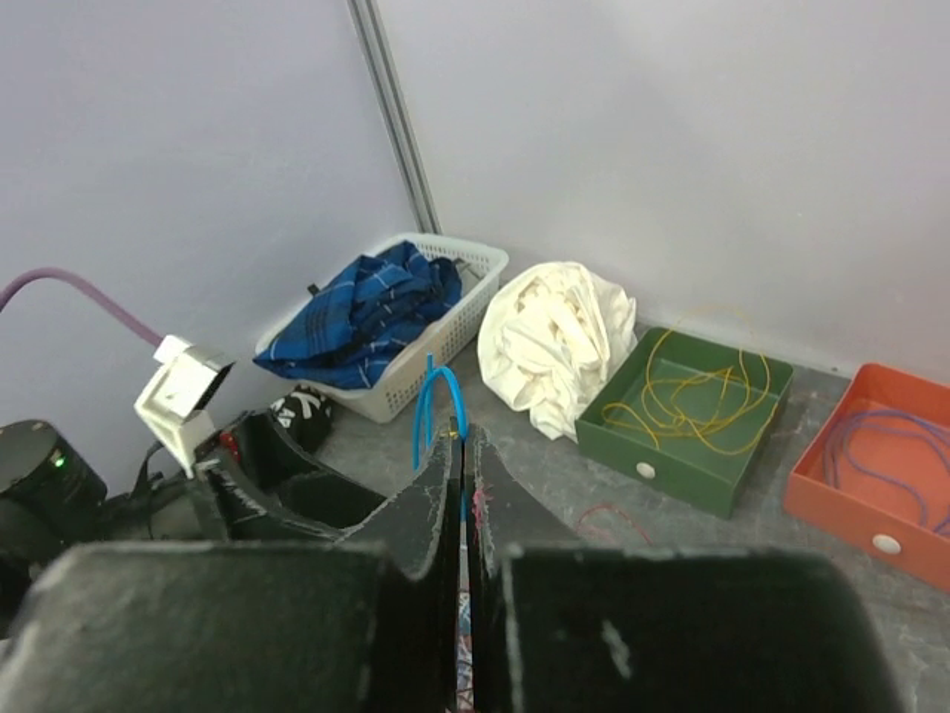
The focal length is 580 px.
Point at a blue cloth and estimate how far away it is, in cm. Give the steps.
Pixel: (380, 303)
Endpoints: (326, 285), (396, 354)
Size in pixels = sqrt((396 - 326)^2 + (354 - 285)^2) = 98 px
Actual size: about 12.8 cm
Distance from the camera = focal length * actual size / size in pixels = 580 * 12.8 / 98 = 75.8 cm
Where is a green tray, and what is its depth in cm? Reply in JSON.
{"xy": [693, 474], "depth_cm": 59.6}
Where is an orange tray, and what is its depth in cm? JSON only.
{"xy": [872, 513], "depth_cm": 52.1}
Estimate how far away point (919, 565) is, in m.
0.52
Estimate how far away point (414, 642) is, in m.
0.05
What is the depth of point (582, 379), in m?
0.73
